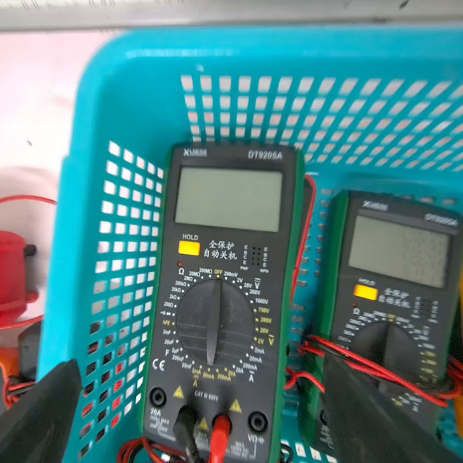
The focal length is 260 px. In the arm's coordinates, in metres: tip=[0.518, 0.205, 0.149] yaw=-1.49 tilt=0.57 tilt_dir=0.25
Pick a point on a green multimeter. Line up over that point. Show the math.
Green multimeter: at (225, 280)
Where the gripper would land: (206, 336)
Offset right in the image ≈ 0.011 m
Offset up in the image ≈ 0.028 m
Image right, in the arm's axes = (cos(yaw), sin(yaw)) = (cos(-1.49), sin(-1.49)) = (0.081, -0.997)
Image up, in the arm's axes = (-sin(yaw), cos(yaw)) = (0.997, 0.081)
Move = offset right × image right + offset up × image up = 0.011 × (0.081, -0.997) + 0.028 × (0.997, 0.081) = (0.029, -0.009) m
Target = tip + move = (0.518, 0.205) + (0.029, -0.009) = (0.547, 0.196) m
Distance to move = √(0.029² + (-0.009)²) = 0.030 m
Lined up before moving (within 0.02 m)? 0.030 ≥ 0.02, so no
